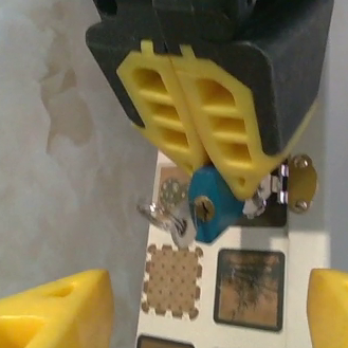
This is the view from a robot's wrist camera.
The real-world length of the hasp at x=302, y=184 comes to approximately 0.8 inches.
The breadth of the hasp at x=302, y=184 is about 0.4 inches.
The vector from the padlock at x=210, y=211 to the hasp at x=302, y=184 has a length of 1.4 inches.
